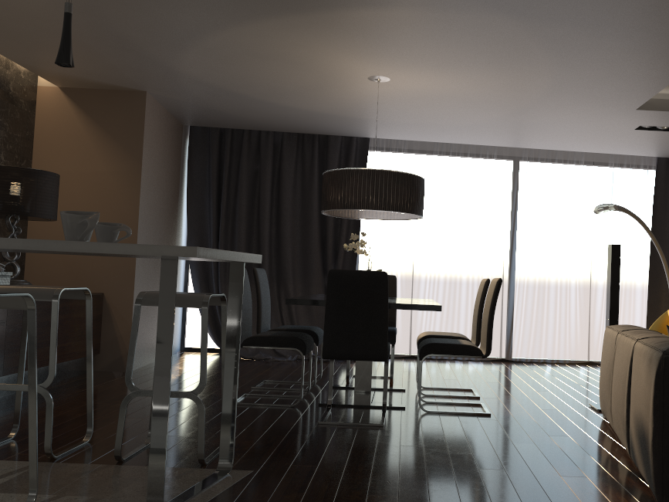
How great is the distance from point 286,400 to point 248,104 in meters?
2.92

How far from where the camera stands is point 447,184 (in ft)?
26.5

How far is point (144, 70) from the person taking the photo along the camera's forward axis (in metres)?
5.68

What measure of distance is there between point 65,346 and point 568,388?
4.29 meters

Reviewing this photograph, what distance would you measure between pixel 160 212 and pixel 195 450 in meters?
3.80

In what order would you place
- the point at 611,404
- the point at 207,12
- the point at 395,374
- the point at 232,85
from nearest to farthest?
the point at 611,404
the point at 207,12
the point at 232,85
the point at 395,374

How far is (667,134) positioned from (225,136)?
187 inches

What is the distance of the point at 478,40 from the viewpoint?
4.36m

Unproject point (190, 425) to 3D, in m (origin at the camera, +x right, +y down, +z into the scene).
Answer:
(-0.84, 1.03, 4.14)

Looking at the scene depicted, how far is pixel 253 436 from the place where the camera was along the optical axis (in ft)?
12.8

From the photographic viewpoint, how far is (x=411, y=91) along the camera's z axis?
5.66 metres

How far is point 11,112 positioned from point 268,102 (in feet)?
6.95

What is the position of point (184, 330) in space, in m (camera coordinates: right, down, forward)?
(-1.71, 0.91, 8.06)

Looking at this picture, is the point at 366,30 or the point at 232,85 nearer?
the point at 366,30

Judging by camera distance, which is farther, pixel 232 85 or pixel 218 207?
pixel 218 207

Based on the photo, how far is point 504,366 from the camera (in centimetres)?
752

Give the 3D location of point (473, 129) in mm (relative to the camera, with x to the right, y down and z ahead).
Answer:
(1422, -1248, 6848)

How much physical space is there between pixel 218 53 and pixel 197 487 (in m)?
3.26

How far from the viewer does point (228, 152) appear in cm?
785

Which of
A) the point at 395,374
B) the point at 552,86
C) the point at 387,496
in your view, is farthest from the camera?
the point at 395,374

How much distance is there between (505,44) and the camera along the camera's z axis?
173 inches

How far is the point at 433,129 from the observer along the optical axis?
6985 millimetres

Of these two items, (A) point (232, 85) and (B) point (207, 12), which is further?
(A) point (232, 85)
